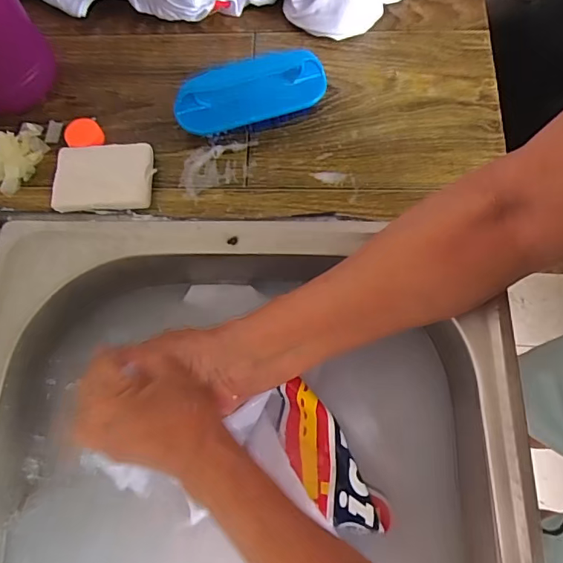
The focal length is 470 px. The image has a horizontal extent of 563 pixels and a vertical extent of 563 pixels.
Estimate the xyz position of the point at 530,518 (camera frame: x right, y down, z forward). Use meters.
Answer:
(0.158, 0.150, 0.297)

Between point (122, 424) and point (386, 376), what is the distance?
214 mm

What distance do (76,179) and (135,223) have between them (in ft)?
0.201

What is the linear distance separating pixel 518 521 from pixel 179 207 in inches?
13.09

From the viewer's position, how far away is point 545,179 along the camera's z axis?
0.846 feet

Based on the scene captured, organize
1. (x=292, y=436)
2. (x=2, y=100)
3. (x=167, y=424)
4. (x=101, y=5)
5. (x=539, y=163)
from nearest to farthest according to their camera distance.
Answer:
(x=539, y=163), (x=167, y=424), (x=292, y=436), (x=2, y=100), (x=101, y=5)

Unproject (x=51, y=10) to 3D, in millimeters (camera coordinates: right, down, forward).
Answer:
(-231, -273, 470)

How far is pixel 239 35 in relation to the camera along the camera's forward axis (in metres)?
0.460

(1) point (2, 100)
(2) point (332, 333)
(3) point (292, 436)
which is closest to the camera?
(2) point (332, 333)

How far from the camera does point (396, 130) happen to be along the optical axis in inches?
16.19

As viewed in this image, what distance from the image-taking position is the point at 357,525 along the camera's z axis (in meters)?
0.343

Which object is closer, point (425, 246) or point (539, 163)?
point (539, 163)

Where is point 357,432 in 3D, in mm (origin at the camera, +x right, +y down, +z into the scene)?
(62, 123, 379)

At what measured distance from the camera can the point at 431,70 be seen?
436mm

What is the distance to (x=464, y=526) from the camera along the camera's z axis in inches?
13.22

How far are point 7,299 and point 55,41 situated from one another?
0.267 m

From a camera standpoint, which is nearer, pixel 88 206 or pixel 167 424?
pixel 167 424

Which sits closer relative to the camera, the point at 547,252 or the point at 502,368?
the point at 547,252

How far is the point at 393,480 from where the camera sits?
1.184ft

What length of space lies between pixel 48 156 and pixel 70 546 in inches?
12.62

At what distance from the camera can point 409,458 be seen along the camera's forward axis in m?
0.366

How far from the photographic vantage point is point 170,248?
38.1cm

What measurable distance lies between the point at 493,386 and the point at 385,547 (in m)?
0.140
